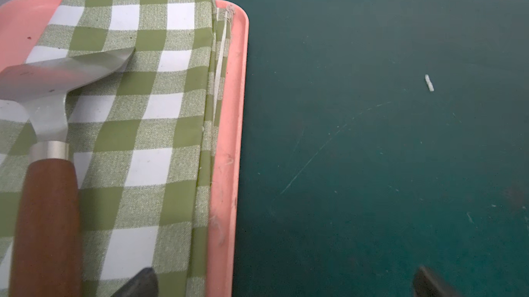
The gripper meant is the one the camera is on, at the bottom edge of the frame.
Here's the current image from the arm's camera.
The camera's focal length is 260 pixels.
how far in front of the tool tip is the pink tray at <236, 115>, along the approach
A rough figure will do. 11 cm
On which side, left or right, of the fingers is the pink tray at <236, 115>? left
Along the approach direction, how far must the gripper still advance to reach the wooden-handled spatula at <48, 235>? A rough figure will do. 3 cm
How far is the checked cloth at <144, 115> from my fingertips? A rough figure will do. 14 cm
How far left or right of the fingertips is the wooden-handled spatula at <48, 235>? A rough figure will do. left 11 cm
